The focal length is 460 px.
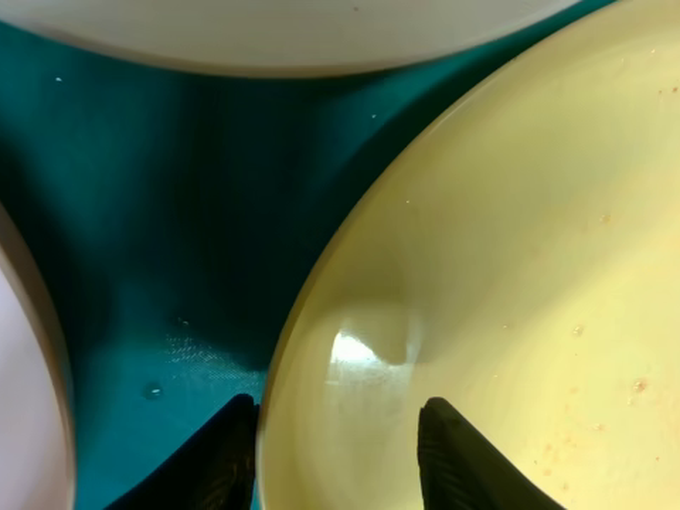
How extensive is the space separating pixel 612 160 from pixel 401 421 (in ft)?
0.239

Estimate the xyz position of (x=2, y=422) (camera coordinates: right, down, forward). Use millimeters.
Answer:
(-74, 37, 100)

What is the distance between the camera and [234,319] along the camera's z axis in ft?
0.334

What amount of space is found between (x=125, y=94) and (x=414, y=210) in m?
0.057

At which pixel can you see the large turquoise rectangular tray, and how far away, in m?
(169, 213), 0.091 m

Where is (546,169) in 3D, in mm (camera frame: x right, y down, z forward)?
(40, -17, 89)

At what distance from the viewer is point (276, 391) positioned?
0.099 meters

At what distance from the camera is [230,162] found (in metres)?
0.089

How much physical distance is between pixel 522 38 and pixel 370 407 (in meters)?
0.081

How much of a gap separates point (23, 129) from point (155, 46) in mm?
34

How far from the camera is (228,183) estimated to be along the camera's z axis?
9.1 centimetres

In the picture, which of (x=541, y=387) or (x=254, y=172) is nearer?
(x=254, y=172)

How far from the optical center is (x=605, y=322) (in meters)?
0.106

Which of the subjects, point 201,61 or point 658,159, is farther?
point 658,159

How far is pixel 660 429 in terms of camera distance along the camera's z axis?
121 millimetres

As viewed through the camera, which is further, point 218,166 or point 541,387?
point 541,387

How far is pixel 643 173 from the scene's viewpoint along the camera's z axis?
9.2 centimetres

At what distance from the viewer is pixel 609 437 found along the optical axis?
119 millimetres
